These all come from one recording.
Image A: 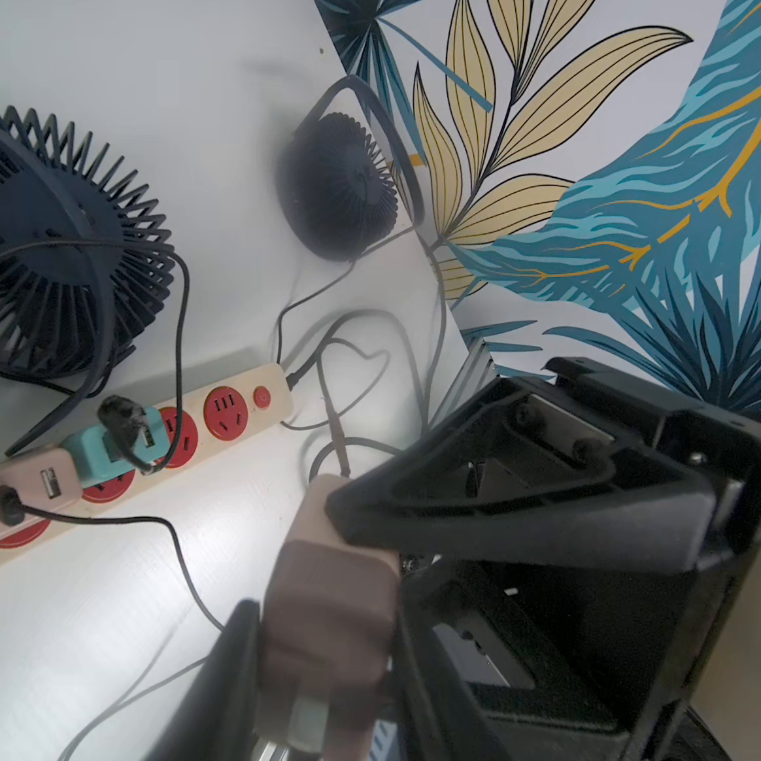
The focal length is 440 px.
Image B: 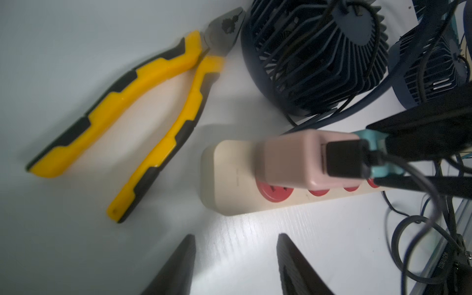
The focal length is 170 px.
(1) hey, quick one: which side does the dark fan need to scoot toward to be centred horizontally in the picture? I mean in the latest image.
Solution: left
